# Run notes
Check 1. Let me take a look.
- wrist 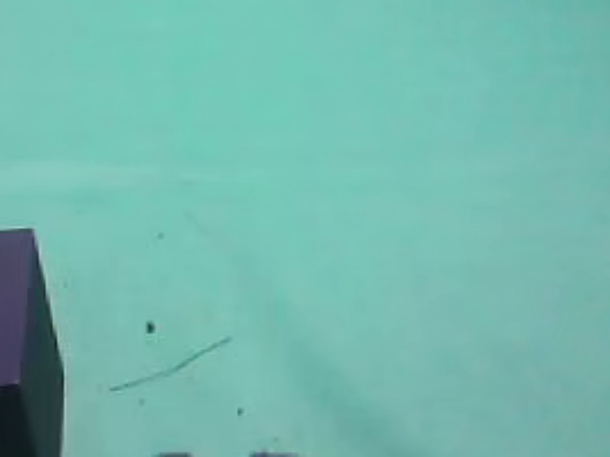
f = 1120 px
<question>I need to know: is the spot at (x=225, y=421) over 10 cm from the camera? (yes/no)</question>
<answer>yes</answer>
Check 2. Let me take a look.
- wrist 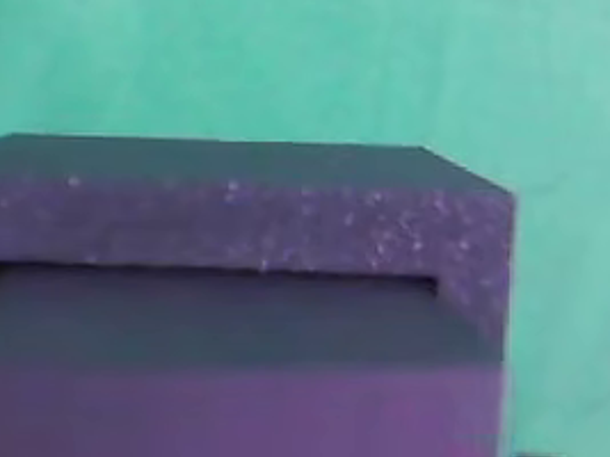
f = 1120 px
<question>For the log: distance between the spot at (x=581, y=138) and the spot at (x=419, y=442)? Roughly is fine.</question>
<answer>13 cm</answer>
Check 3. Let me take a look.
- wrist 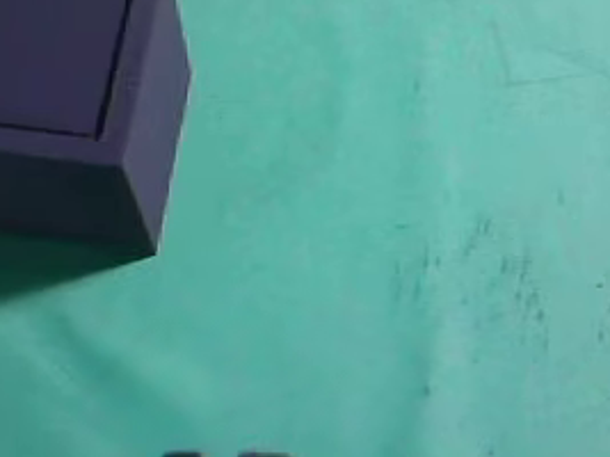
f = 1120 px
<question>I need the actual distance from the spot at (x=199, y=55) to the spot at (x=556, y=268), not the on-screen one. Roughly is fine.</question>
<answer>17 cm</answer>
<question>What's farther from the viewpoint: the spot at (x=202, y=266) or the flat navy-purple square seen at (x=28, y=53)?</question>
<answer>the spot at (x=202, y=266)</answer>
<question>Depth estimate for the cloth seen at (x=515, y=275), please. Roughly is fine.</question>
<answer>42 cm</answer>
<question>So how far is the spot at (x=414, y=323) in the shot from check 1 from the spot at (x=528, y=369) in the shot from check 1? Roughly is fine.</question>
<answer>3 cm</answer>
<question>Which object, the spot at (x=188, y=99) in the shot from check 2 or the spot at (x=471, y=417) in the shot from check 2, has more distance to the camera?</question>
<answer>the spot at (x=188, y=99) in the shot from check 2</answer>
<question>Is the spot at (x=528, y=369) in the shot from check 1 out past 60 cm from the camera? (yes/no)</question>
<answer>no</answer>
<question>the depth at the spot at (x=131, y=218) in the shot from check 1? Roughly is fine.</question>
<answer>37 cm</answer>
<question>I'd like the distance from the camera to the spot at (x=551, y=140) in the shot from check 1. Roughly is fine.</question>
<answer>39 cm</answer>
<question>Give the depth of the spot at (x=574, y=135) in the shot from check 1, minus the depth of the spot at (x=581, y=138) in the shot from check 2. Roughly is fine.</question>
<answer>17 cm</answer>
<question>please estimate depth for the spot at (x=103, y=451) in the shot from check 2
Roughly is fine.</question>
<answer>10 cm</answer>
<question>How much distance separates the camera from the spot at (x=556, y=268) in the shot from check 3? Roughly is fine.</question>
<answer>42 cm</answer>
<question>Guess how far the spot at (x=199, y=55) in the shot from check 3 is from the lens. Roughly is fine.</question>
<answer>46 cm</answer>
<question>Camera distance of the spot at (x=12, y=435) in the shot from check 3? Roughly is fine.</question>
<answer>40 cm</answer>
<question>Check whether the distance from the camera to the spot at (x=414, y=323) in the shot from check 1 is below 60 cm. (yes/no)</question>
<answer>yes</answer>
